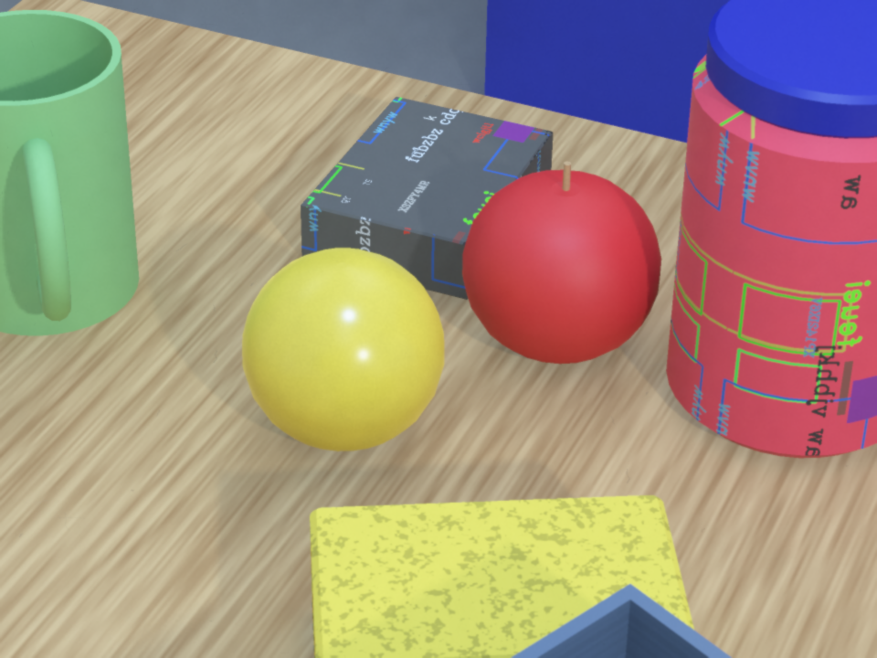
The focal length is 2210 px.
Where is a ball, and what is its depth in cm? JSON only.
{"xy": [343, 349], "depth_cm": 69.3}
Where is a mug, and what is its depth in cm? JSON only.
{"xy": [63, 175], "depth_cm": 75.2}
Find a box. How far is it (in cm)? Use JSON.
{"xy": [420, 187], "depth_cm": 82.3}
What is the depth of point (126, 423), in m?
0.746
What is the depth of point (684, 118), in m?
2.496
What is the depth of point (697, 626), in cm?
67.0
